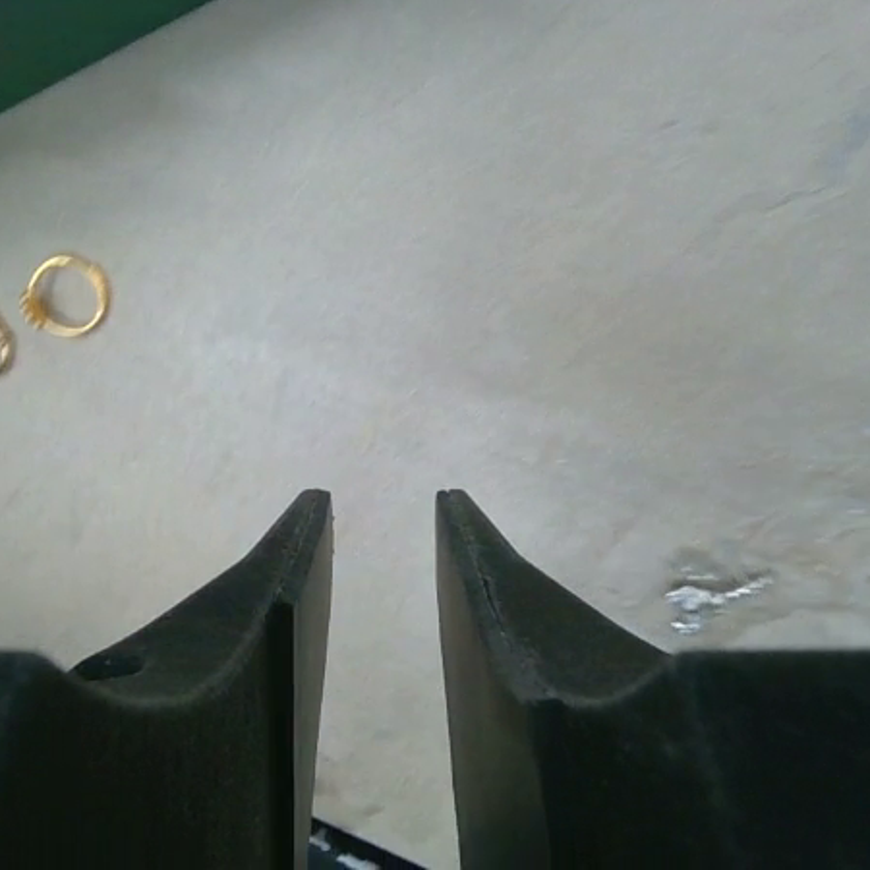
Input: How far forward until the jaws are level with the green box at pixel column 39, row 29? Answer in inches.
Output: 3.7 in.
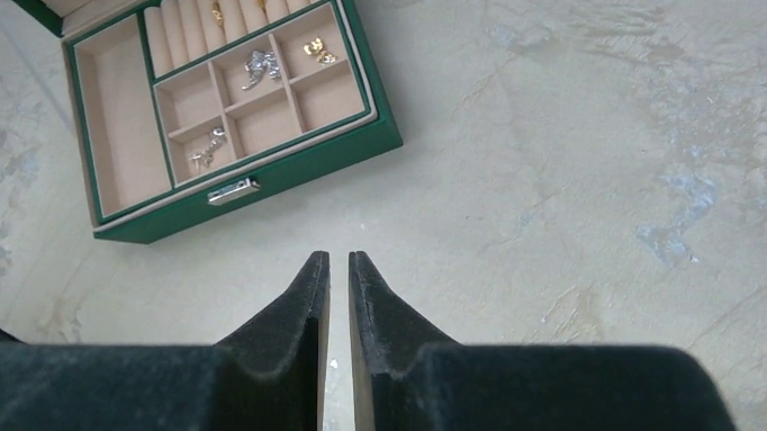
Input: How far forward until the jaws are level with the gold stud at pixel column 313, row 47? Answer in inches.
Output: 8.5 in.
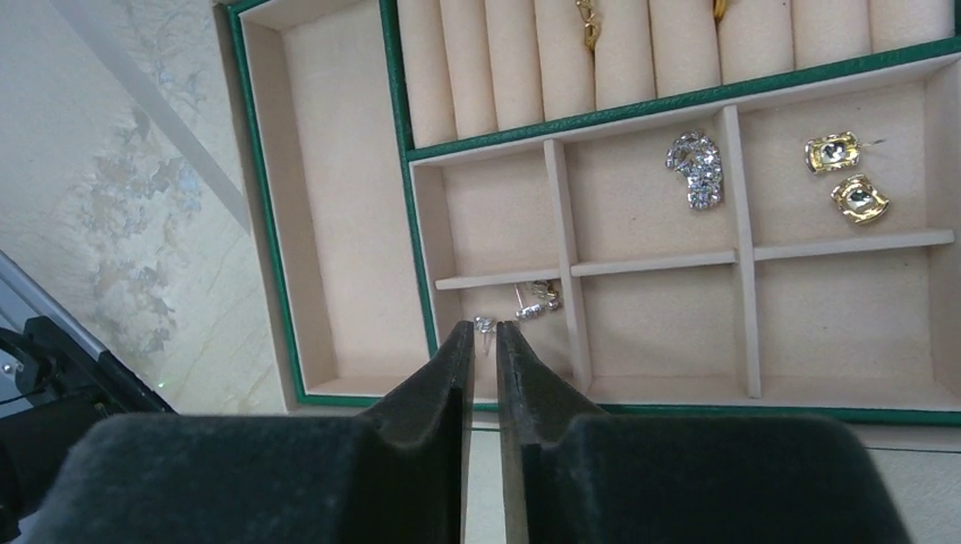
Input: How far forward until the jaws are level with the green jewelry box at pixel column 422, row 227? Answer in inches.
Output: 1.4 in.
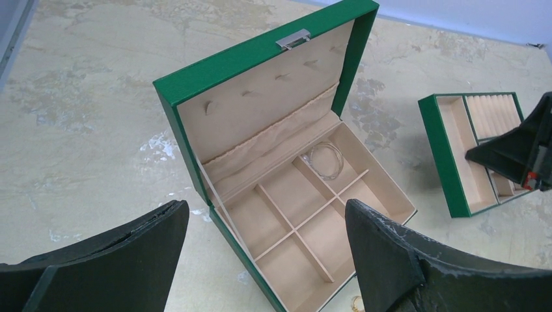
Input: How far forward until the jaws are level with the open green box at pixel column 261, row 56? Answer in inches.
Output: 4.8 in.
